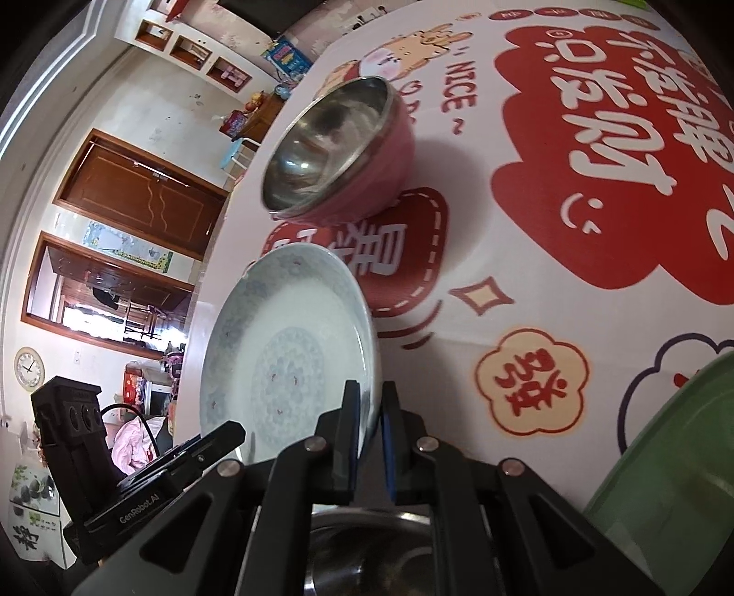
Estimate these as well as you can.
What depth would a depth sensor at the camera report for the pink bowl located at x=340, y=151? Roughly is fine. Use a full sentence.
Answer: Seen from the camera, the pink bowl located at x=340, y=151 lies at a depth of 184mm.
So how far away from us is the spot at x=475, y=436 in this picture? Roughly is fine. Use a full sentence.
Answer: The distance between the lens and the spot at x=475, y=436 is 122mm.
Which one is farther, camera-wise: the spot at x=266, y=444 or the spot at x=540, y=291? Use a full sentence.
Answer: Of the spot at x=266, y=444 and the spot at x=540, y=291, the more distant from the viewpoint is the spot at x=266, y=444.
Measure how far the pink bowl located at x=340, y=151 and the spot at x=540, y=291 are from each other. Roughly is fine. Use a full sentence.
Answer: In the real scene, the pink bowl located at x=340, y=151 and the spot at x=540, y=291 are separated by 166mm, point to point.
Please estimate how far the spot at x=410, y=386 lies from the spot at x=553, y=459. Roughly is fine. Use a full sentence.
Answer: A straight line from the spot at x=410, y=386 to the spot at x=553, y=459 would be 87mm long.
Can you tell how far the spot at x=410, y=386 is from the camera? Roughly is fine. Tell me briefly.
Answer: The spot at x=410, y=386 appears at a camera distance of 151mm.
what is distance of the spot at x=497, y=392 to the camera
Roughly is fine. Answer in a sentence.
Answer: The camera's distance to the spot at x=497, y=392 comes out to 122mm.
From the camera, how far is the spot at x=176, y=206? Roughly is fine. Use a full sentence.
Answer: Along the camera's viewing axis, the spot at x=176, y=206 is 2593mm out.
